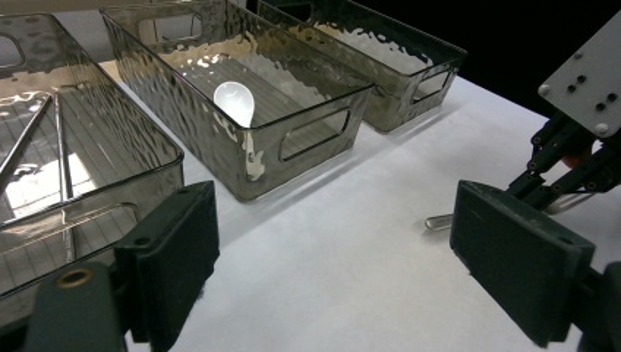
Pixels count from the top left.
farther one between the spot at pixel [262, 100] and the spot at pixel [519, 213]: The spot at pixel [262, 100]
the spot at pixel [0, 173] depth: 0.245 meters
lens-to-spot at pixel [592, 90] distance: 0.200 meters
foreground pick, the spot at pixel [199, 264] vs the spot at pixel [134, 179]: The spot at pixel [199, 264]
